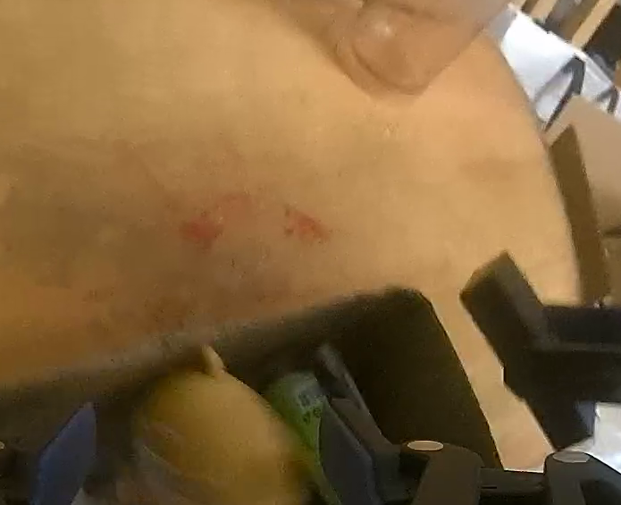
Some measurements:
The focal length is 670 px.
Is point 293,68 more distant from the camera than 70 centimeters? no
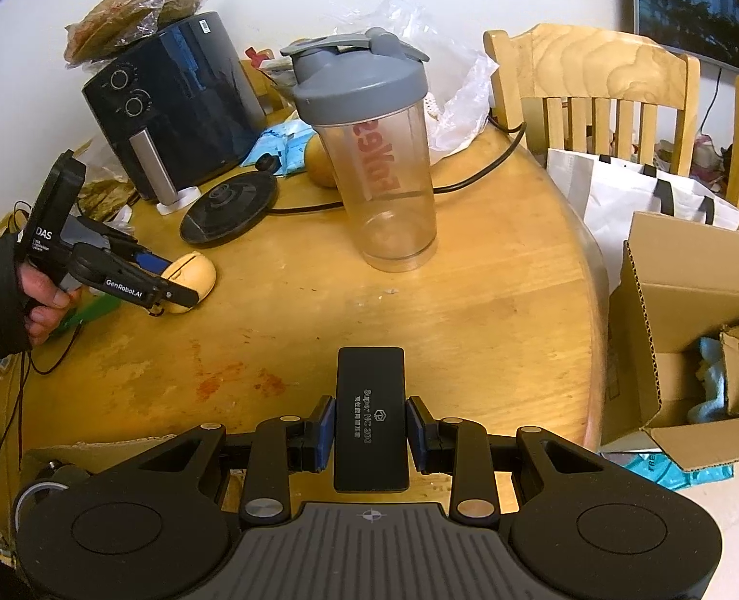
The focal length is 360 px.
Is point 583,331 more distant from the camera than 36 centimeters? no
